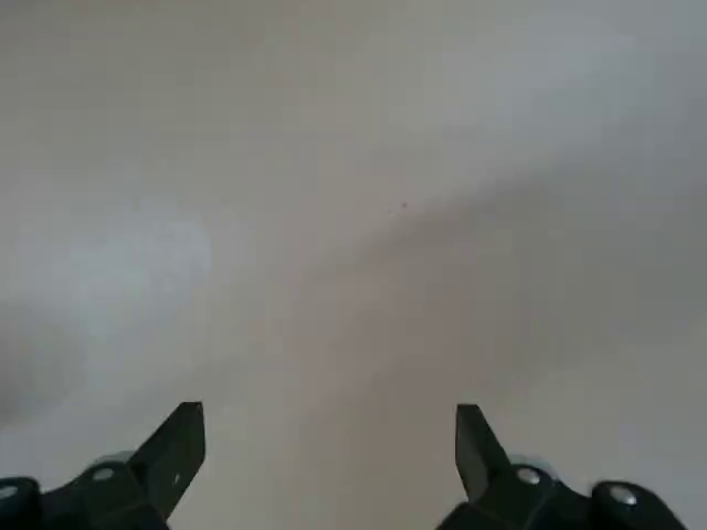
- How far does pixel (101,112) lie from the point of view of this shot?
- 38.3 centimeters
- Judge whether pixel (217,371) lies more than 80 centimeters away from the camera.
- no
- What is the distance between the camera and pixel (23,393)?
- 42.2 centimeters
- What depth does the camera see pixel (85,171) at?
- 39.1 centimeters
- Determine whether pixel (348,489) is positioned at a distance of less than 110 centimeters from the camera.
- yes
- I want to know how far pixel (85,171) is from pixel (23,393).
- 23.1 centimeters
